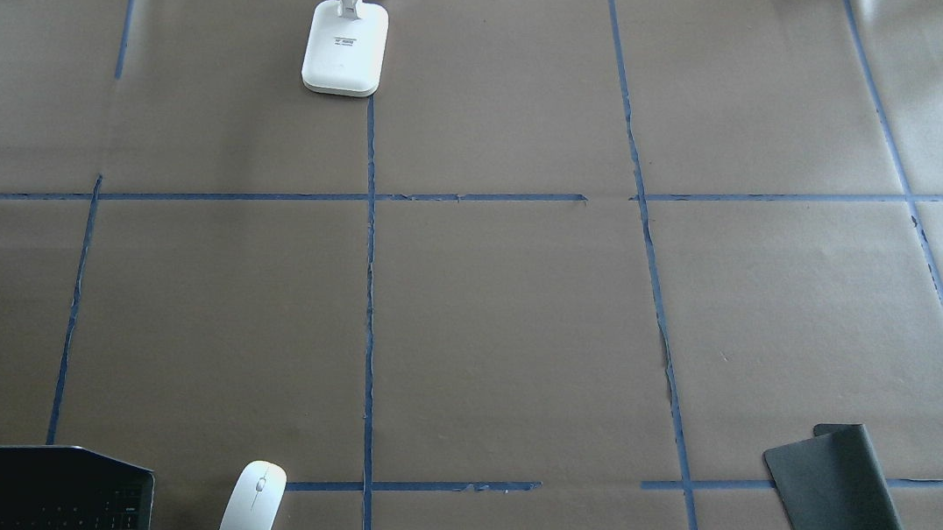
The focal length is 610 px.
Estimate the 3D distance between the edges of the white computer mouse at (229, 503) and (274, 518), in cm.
5.7
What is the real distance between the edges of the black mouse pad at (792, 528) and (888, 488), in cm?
13.3
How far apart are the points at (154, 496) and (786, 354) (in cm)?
83.9
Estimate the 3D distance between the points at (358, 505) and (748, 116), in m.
0.821
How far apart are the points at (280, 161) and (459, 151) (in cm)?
27.0
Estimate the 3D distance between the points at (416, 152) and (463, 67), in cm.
17.5
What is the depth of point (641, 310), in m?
0.839
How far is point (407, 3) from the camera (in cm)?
102.7
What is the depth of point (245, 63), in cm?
98.2
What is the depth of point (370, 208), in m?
0.890
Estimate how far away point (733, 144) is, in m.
0.936
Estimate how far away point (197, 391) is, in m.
0.795
